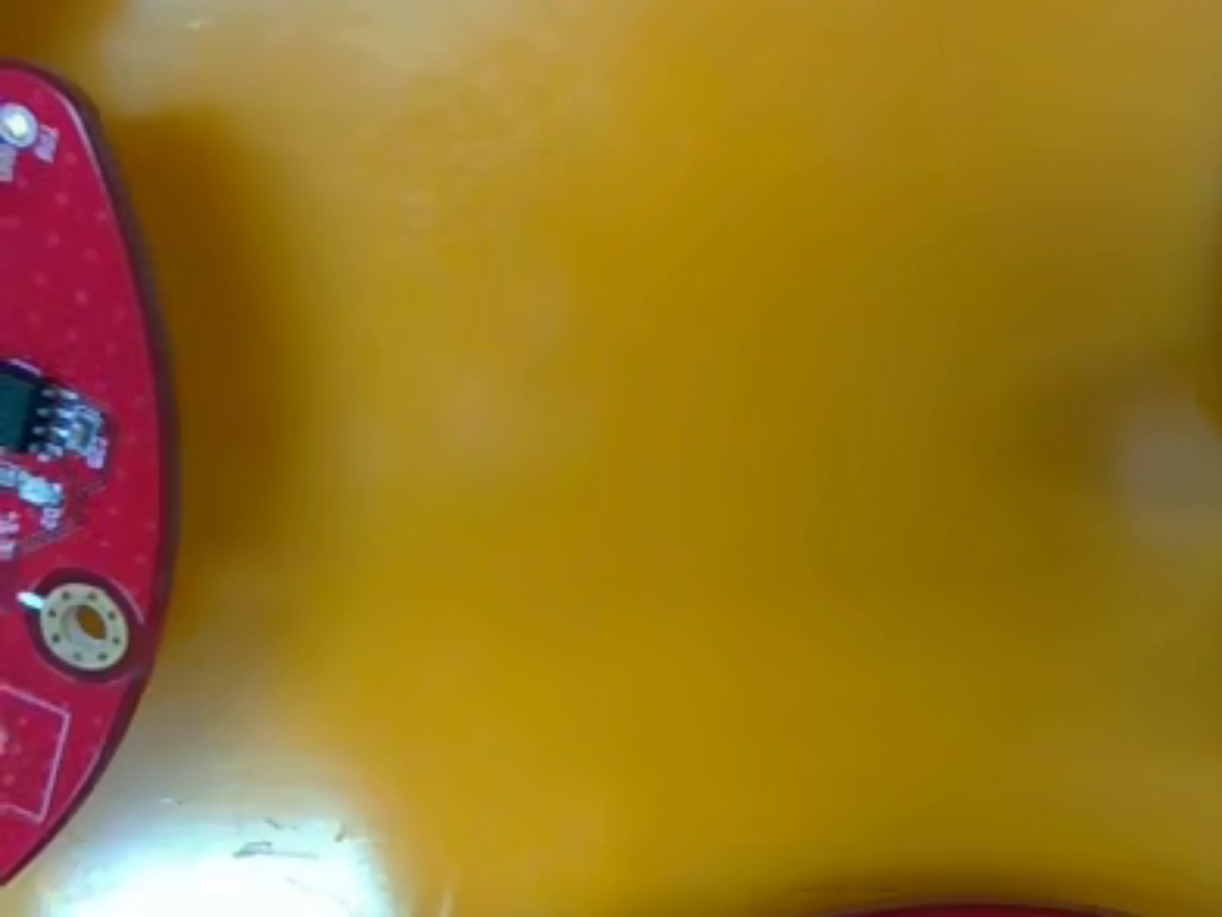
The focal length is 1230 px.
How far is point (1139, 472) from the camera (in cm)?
9.6
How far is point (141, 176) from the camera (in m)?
0.085
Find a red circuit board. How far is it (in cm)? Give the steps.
Position in the image: (85, 400)
Edge pixels: (87, 110), (87, 790)
Size in the image = 790 - 110 = 680 px
Physical size ≈ 4.5 cm
Depth = focal length × physical size / size in the image = 1230 × 4.5 / 680 = 8.1 cm
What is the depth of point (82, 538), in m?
0.078
